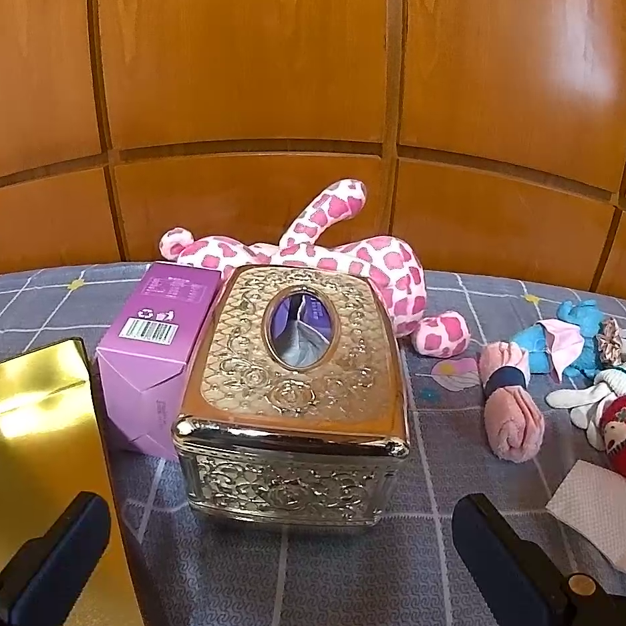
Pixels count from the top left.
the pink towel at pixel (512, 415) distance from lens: 28 cm
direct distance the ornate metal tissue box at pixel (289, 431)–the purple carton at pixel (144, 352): 10 cm
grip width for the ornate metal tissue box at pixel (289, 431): 11 cm
